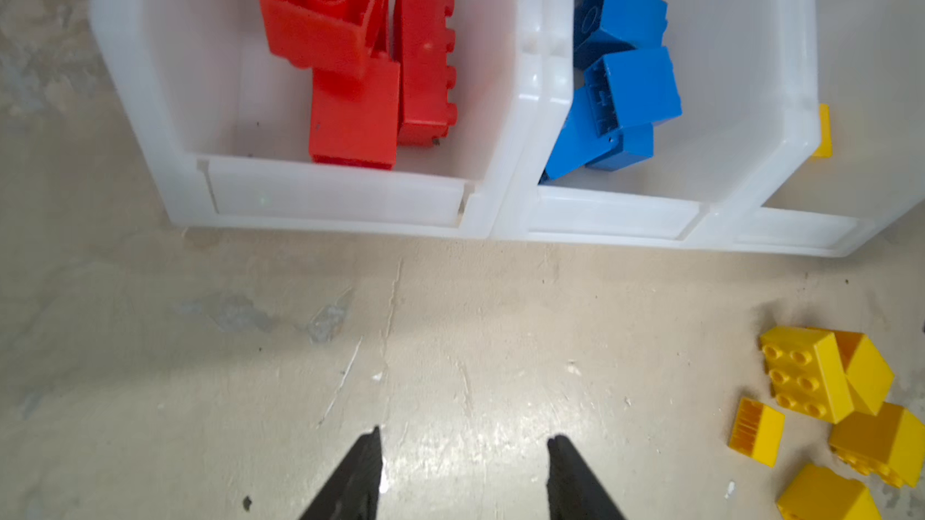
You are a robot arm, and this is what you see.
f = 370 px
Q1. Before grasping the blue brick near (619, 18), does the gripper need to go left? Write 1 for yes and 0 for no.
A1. 0

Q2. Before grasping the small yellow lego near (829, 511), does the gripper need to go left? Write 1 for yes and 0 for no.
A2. 0

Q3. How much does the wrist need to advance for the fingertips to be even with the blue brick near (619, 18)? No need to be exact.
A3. 15 cm

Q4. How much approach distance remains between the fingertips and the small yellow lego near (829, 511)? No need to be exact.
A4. 7 cm

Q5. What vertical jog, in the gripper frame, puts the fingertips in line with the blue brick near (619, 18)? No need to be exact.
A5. up 10 cm

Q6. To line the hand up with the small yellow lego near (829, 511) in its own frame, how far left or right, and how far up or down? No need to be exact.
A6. right 22 cm and down 15 cm

